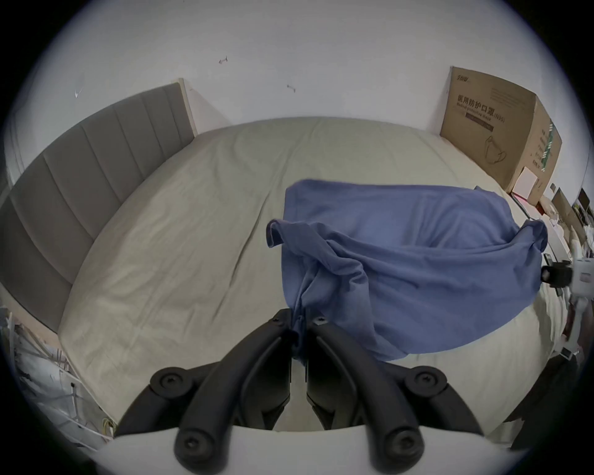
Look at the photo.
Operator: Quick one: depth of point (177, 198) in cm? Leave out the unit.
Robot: 35.1
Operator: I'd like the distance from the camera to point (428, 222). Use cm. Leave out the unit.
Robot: 23.6
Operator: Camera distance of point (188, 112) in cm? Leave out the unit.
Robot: 69.2
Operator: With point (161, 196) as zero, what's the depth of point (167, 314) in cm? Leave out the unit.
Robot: -19.2
